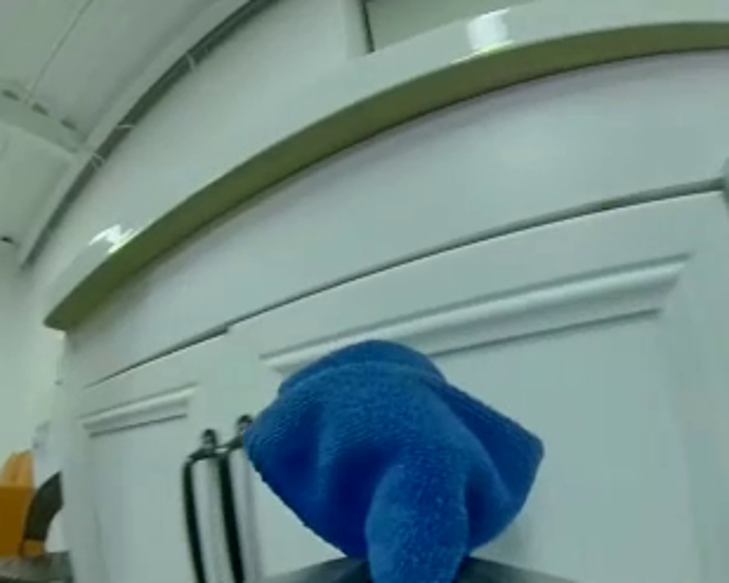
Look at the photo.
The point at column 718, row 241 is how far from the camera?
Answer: 11.2 cm
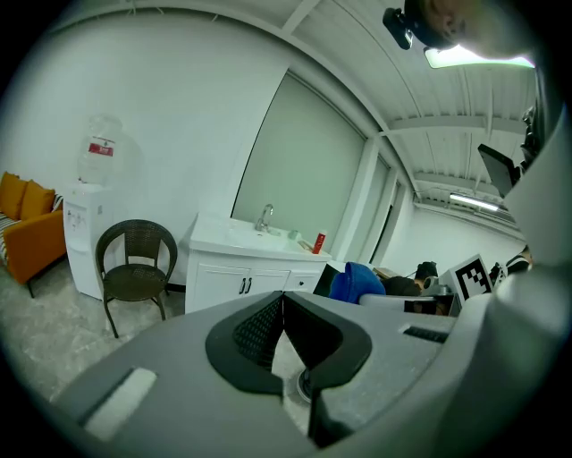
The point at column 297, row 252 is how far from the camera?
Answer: 90.5 cm
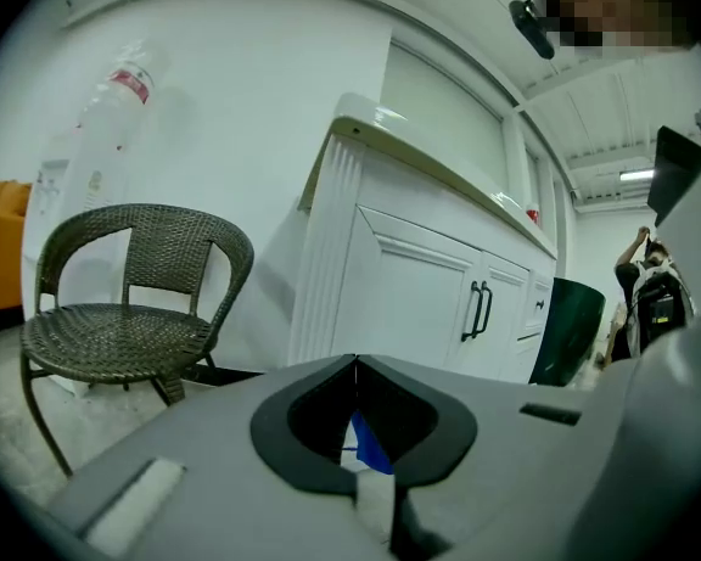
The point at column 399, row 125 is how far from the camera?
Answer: 19.4 cm
